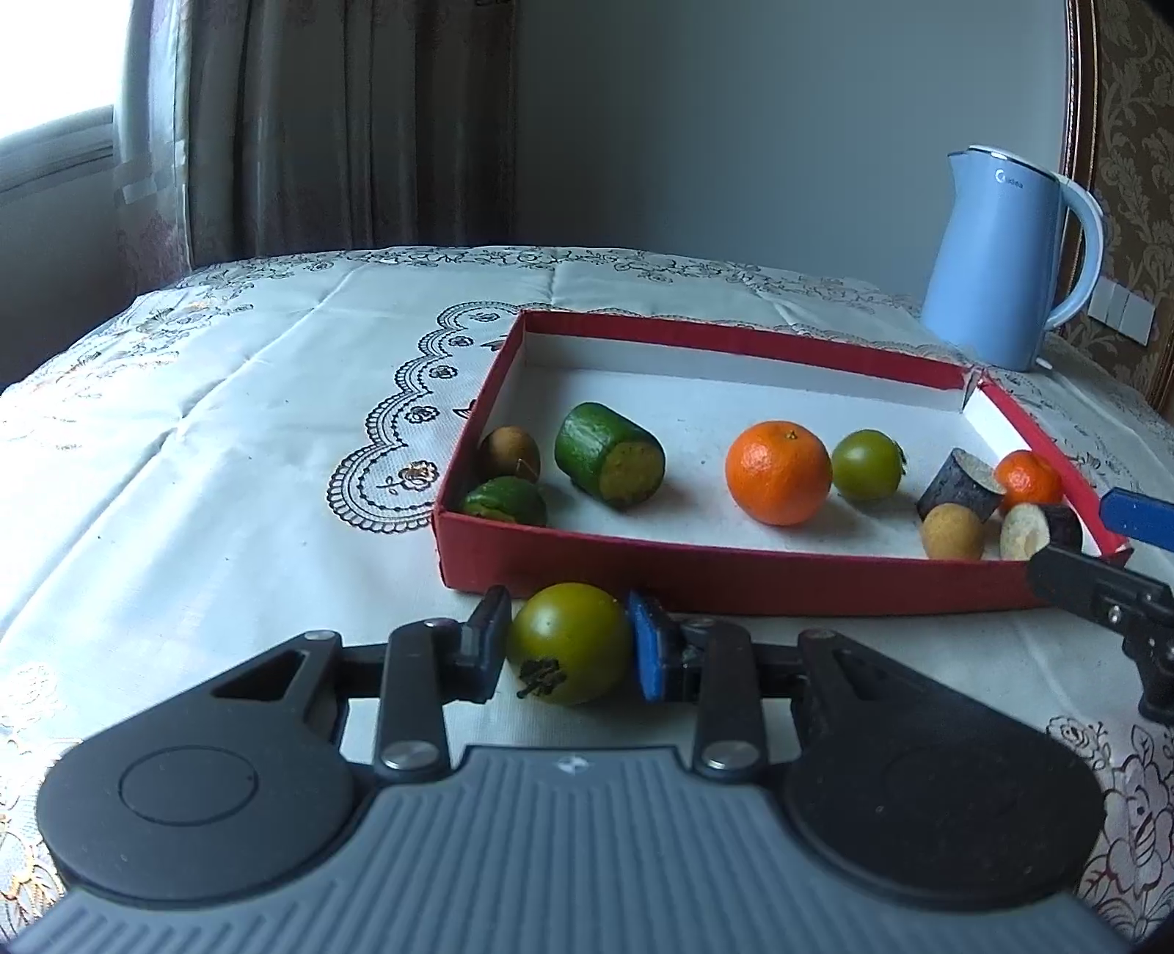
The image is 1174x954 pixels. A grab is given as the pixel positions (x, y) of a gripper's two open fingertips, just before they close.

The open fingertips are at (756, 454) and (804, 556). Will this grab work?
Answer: Yes

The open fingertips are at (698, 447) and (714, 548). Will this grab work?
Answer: No

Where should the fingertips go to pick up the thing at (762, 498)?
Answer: [[701, 456], [795, 559]]

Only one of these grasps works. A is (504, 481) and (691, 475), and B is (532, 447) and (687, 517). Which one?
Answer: B

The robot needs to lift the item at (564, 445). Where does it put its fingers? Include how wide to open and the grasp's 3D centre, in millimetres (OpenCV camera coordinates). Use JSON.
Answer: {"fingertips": [[540, 437], [674, 527]], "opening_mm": 78, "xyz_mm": [12, 4, 222]}

